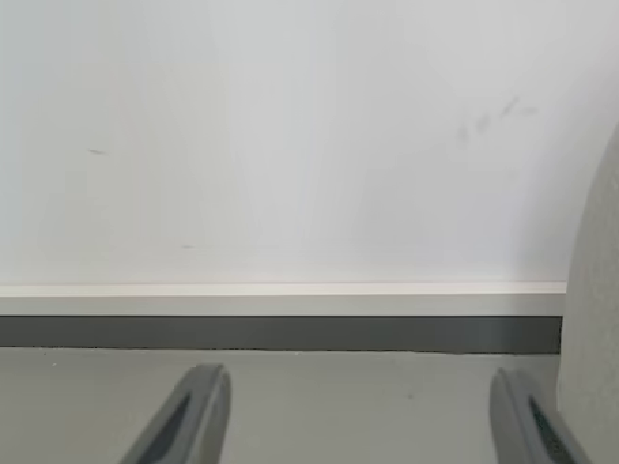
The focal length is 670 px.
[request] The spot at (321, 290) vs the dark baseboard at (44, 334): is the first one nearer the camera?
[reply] Yes.
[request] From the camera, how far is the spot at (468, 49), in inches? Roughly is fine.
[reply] Looks like 17 inches.
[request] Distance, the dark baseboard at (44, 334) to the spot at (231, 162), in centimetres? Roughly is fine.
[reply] I get 28 centimetres.
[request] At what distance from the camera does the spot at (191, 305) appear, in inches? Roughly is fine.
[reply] Estimated at 23 inches.
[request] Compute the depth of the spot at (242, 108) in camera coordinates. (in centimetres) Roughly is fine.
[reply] 48 centimetres or so.
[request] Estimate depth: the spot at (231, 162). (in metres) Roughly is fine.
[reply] Roughly 0.51 metres from the viewpoint.
